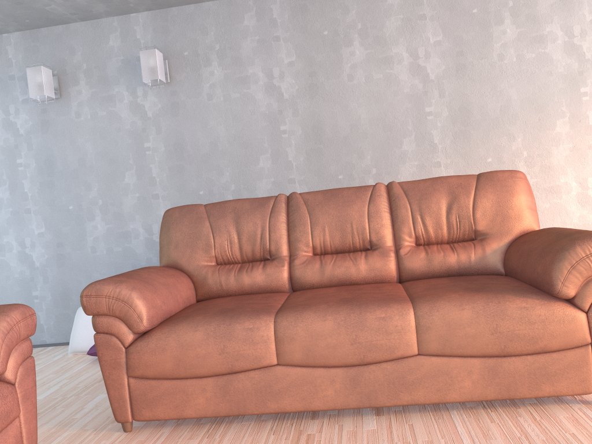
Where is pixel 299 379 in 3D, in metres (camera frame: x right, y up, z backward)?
(0.01, -0.63, -2.06)

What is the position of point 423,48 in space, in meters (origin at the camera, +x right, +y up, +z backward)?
(0.91, 1.23, -3.64)

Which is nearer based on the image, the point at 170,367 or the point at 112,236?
the point at 170,367

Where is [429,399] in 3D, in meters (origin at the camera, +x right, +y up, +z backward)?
(0.52, -0.69, -2.00)

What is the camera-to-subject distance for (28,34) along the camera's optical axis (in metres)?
3.98

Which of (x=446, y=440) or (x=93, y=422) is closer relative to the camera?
(x=446, y=440)

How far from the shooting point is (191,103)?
3.85 m

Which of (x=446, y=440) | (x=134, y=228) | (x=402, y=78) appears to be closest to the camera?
(x=446, y=440)

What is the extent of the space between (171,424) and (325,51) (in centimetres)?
270

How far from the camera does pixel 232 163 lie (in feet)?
12.6

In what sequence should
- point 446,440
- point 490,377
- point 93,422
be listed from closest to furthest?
point 446,440
point 490,377
point 93,422

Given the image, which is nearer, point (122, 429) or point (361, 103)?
point (122, 429)

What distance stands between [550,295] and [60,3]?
3.56 metres

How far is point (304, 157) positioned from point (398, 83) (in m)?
0.85

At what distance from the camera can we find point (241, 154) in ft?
12.5

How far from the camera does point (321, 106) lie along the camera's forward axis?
12.3 feet

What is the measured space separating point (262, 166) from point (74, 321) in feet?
5.87

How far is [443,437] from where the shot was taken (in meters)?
1.83

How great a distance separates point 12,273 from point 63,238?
52 centimetres

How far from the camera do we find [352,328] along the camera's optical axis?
2007 mm

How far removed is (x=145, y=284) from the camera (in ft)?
7.50

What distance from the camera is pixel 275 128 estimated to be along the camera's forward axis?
12.4 ft

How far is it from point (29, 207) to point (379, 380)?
10.6ft
